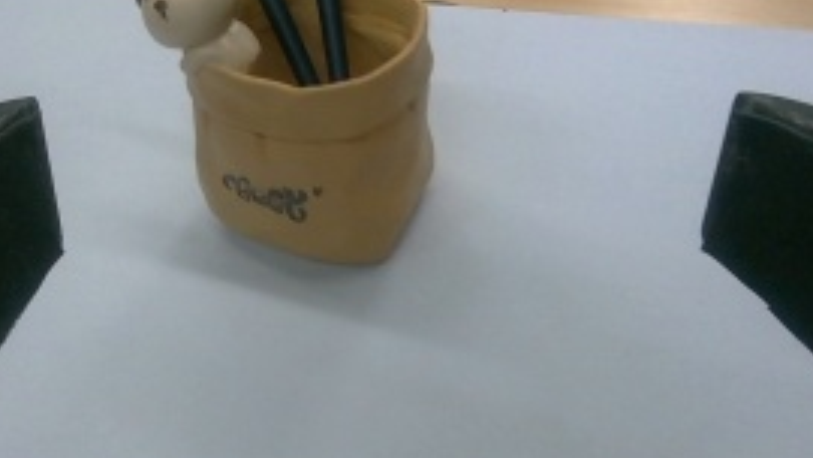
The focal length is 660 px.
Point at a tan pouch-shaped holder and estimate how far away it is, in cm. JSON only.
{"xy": [314, 155], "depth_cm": 19.4}
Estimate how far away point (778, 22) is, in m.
0.335
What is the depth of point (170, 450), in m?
0.184
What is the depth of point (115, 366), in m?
0.208
